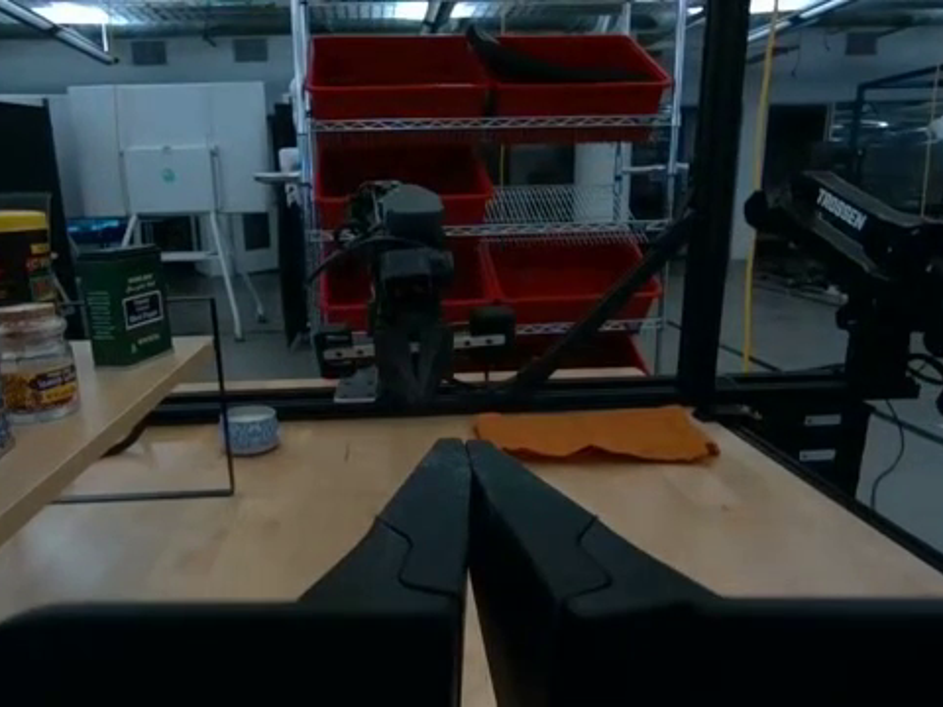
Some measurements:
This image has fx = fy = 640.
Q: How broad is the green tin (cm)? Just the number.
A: 5.7
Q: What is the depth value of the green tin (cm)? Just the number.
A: 43.8
